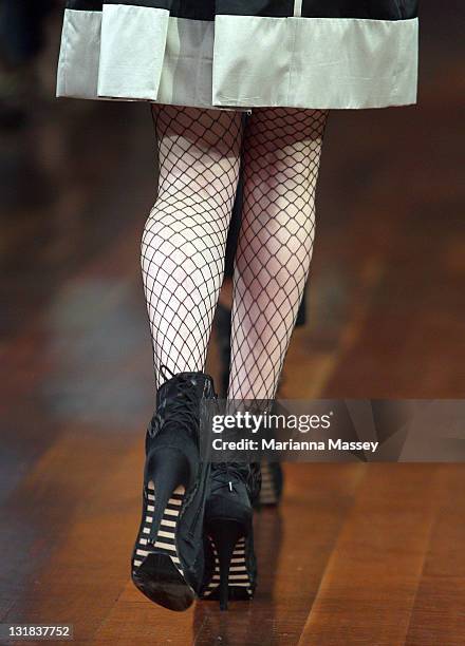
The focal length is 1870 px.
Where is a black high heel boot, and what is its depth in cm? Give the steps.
Position in the image: (173, 495)
Endpoints: (167, 607), (182, 373)
Size in the image = √((182 - 167)² + (607 - 373)²) = 234 px
Physical size ≈ 29.0 cm
Distance from the camera = focal length · physical size / size in the image = 1870 · 29.0 / 234 = 231.8 cm
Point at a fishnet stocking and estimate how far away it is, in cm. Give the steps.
Position in the image: (273, 243)
Endpoints: (254, 397), (290, 110)
Size in the image = √((290 - 254)² + (397 - 110)²) = 289 px
Physical size ≈ 40.7 cm
Distance from the camera = focal length · physical size / size in the image = 1870 · 40.7 / 289 = 263.4 cm
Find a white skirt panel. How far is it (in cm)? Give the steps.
Position in the image: (238, 58)
Endpoints: (60, 55), (415, 64)
Size in the image = √((415 - 60)² + (64 - 55)²) = 355 px
Physical size ≈ 45.8 cm
Distance from the camera = focal length · physical size / size in the image = 1870 · 45.8 / 355 = 241.3 cm
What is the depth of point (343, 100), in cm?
245.6
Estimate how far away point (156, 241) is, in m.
2.43
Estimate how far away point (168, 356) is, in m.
2.39
